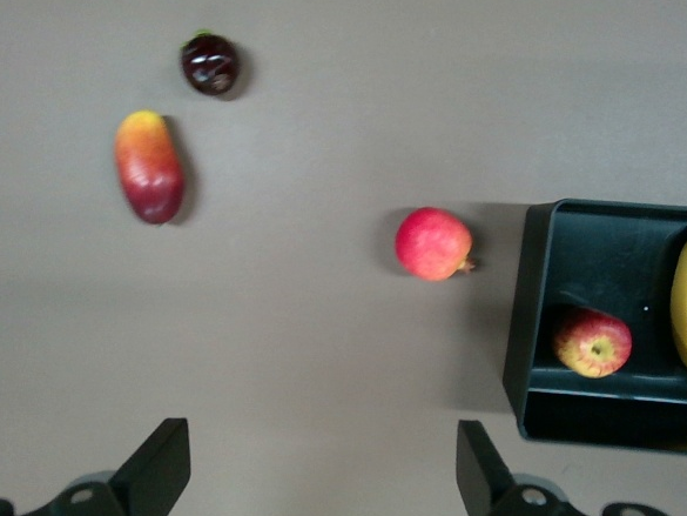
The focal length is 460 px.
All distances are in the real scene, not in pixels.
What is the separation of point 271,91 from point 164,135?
126 mm

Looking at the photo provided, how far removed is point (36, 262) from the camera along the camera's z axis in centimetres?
57.0

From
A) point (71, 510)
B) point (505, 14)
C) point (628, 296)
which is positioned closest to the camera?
point (71, 510)

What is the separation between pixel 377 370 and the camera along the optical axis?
1.822 ft

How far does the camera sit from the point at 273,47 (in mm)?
503

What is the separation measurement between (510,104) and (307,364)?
1.249 ft

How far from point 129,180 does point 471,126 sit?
0.371 meters

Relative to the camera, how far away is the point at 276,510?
23.71 inches

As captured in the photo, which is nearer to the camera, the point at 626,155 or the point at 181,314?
the point at 626,155

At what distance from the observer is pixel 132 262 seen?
0.559 meters

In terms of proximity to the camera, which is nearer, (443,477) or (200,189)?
(200,189)

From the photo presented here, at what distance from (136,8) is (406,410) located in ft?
1.833

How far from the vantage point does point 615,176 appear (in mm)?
494

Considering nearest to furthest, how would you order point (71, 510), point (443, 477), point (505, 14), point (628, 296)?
point (71, 510)
point (505, 14)
point (628, 296)
point (443, 477)

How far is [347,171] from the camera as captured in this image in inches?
20.39

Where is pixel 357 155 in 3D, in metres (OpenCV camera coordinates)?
(0.016, -0.114, 0.514)

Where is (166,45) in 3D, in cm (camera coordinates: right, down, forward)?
(-19.7, -23.6, 51.2)

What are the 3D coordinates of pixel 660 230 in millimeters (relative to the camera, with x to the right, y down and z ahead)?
(353, -30, 497)

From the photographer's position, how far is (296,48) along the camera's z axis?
501 millimetres

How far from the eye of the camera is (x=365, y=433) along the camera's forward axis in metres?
0.571

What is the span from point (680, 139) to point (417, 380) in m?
0.394

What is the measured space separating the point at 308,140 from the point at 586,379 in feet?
1.421

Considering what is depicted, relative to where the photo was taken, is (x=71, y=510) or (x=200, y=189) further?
(x=200, y=189)
